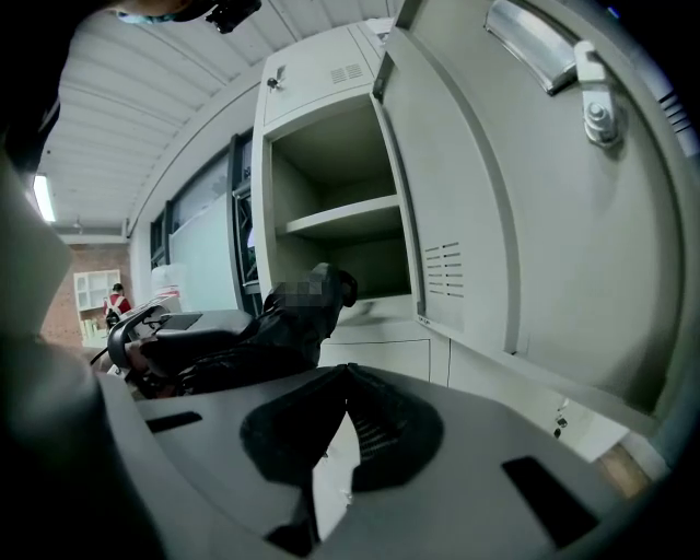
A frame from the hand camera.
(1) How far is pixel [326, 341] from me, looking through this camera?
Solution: 26.7 centimeters
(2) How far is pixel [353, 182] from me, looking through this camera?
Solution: 57.9 centimeters
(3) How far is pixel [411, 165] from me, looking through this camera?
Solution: 19.5 centimeters
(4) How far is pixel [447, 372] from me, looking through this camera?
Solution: 21.5 centimeters
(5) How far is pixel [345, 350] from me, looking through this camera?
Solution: 25.8 centimeters
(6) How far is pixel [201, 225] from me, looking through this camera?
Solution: 138.8 centimeters
